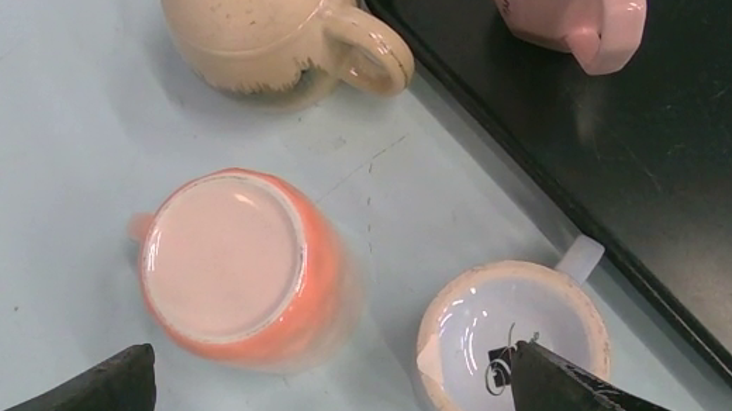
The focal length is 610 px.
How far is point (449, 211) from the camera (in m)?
0.32
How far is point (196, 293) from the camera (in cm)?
24.6
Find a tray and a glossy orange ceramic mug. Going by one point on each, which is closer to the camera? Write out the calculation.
Tray: pixel (731, 159), depth ≈ 29.6 cm
Glossy orange ceramic mug: pixel (249, 279), depth ≈ 24.3 cm
Compare the depths: 24.3 < 29.6
Closer to the camera: glossy orange ceramic mug
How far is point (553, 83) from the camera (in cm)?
32.2
